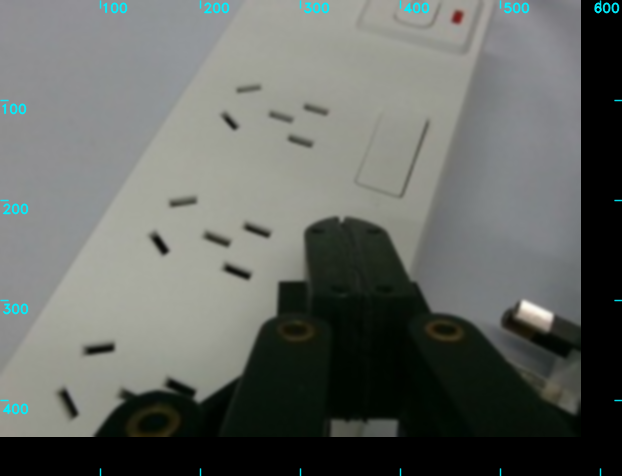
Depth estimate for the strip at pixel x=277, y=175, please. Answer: About 13.1cm.
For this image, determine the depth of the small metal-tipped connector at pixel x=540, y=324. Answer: About 10.7cm.
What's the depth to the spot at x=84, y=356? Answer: About 11.1cm.
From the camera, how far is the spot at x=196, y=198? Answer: About 13.0cm.
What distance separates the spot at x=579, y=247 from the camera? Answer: About 14.2cm.
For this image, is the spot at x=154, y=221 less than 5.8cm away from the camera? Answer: Nope.
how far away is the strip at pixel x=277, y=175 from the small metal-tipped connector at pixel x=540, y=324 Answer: About 7.7cm.
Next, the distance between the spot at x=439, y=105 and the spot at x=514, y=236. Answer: About 4.9cm.
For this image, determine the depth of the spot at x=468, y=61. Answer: About 14.6cm.
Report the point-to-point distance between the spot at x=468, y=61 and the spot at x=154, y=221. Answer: About 11.0cm.
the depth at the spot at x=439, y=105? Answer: About 13.9cm.
